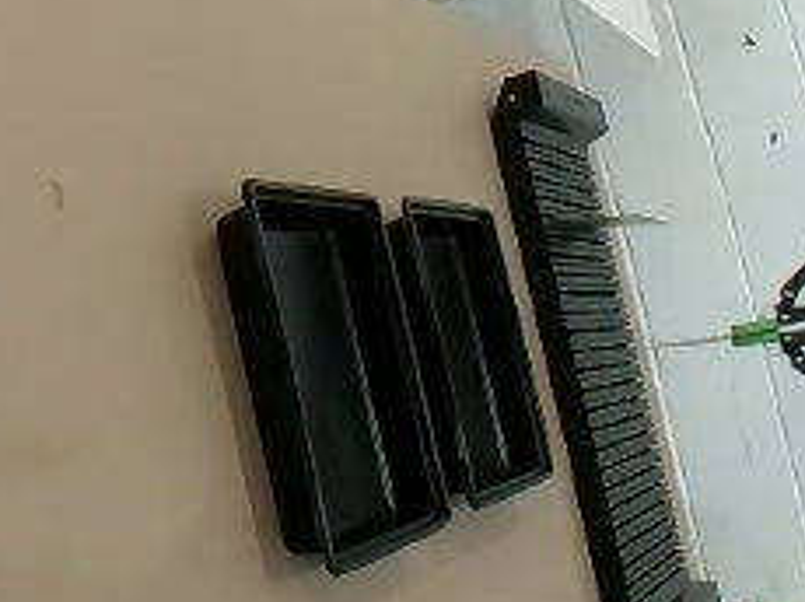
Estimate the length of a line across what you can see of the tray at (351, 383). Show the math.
Actual size ≈ 18.8 cm
Edge pixels: (292, 188), (373, 557)
Size in the image = √((373 − 292)² + (557 − 188)²) = 378 px
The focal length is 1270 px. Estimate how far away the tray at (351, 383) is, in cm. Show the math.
Distance from the camera = focal length × actual size / size in the image = 1270 × 18.8 / 378 = 63.2 cm
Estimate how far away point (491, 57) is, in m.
1.026
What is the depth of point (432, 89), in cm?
89.3
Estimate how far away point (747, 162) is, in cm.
208.1
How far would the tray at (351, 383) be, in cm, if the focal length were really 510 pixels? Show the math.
Distance from the camera = focal length × actual size / size in the image = 510 × 18.8 / 378 = 25.4 cm
